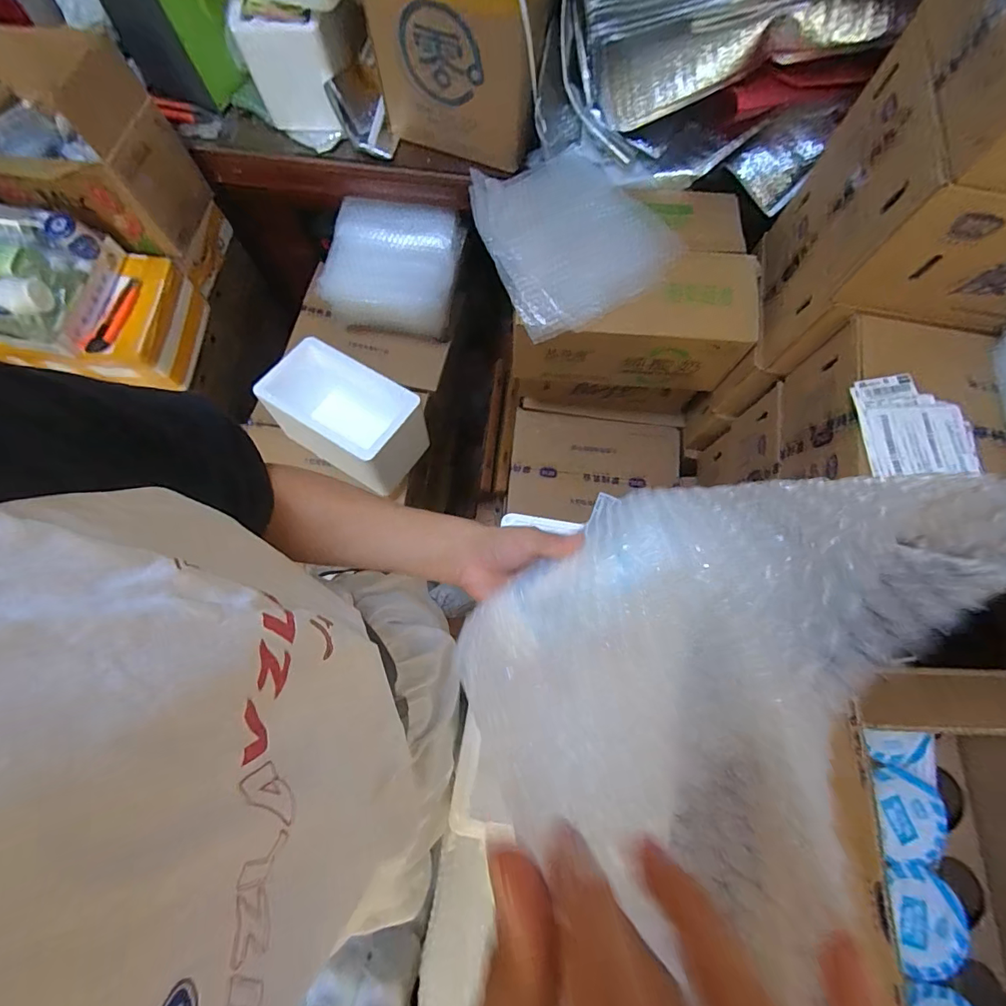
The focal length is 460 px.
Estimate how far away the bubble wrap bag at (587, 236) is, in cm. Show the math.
Edge pixels: (471, 169), (552, 339)
Physical size ≈ 31.6 cm
Apparent size = √((552 − 471)² + (339 − 169)²) = 188 px
Distance from the camera = focal length × physical size ÷ apparent size = 460 × 31.6 ÷ 188 = 77.3 cm
